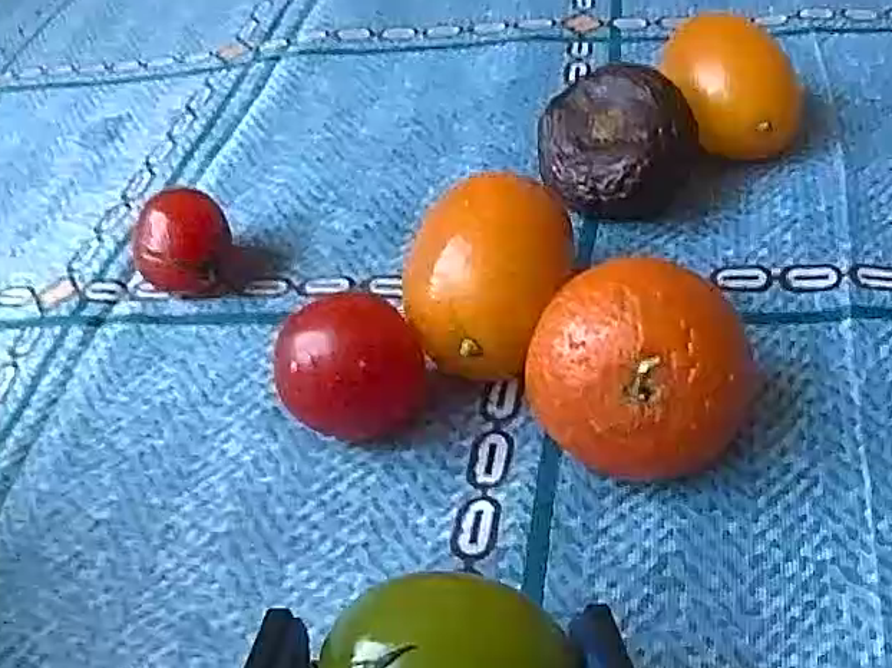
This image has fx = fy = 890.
Operator: If this photo were flipped top to bottom, would the small red tomato at (346, 357) appear to the left or right of the orange-yellow fruit at (489, 260)?
a. right
b. left
Robot: b
Operator: Would 'it's to the right of the small red tomato at (346, 357)' be a correct hint for locating the orange-yellow fruit at (489, 260) in this photo?
a. yes
b. no
Robot: a
